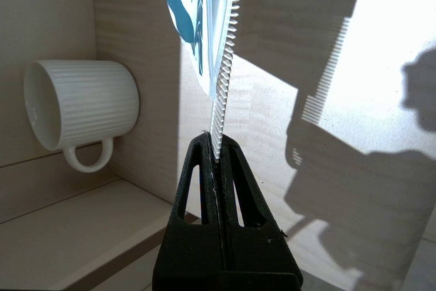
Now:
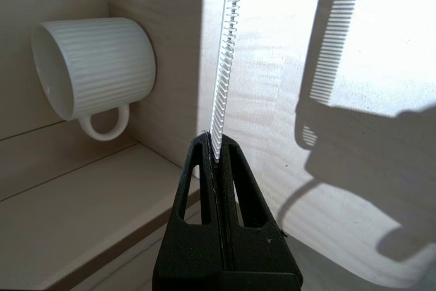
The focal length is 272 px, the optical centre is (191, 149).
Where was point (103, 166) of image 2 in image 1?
[85, 199]
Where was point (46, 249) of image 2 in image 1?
[21, 277]
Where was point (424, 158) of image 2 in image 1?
[378, 160]
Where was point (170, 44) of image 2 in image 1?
[152, 81]
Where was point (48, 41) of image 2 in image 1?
[40, 75]
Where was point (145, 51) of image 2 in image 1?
[130, 88]
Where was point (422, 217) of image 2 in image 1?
[386, 217]
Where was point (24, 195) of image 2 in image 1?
[1, 227]
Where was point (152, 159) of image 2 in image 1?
[135, 192]
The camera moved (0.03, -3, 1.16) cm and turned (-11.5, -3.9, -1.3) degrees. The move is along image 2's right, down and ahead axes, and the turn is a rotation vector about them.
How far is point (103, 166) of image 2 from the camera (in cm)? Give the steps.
Same point in image 1: (85, 199)
Lens distortion: small
With the camera's turn undone = (85, 199) rotated by (11.5, 3.9, 1.3) degrees = (107, 141)
Shift in y = 141 - 166 = -25 px
Pixels from centre = 141 - 149 = -8 px
Depth = (focal length * move down - pixels from centre * move ahead) / shift = (272 * (-3) - (-8) * 1.16) / (-25) = (-816 - (-9.28)) / (-25) = -806.72 / (-25) = 32.3 cm
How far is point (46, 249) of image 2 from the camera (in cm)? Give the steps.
Same point in image 1: (21, 277)
Lens distortion: small
With the camera's turn undone = (21, 277) rotated by (11.5, 3.9, 1.3) degrees = (54, 209)
Shift in y = 209 - 249 = -40 px
Pixels from centre = 209 - 149 = 60 px
Depth = (focal length * move down - pixels from centre * move ahead) / shift = (272 * (-3) - 60 * 1.16) / (-40) = (-816 - 69.6) / (-40) = -885.6 / (-40) = 22.1 cm
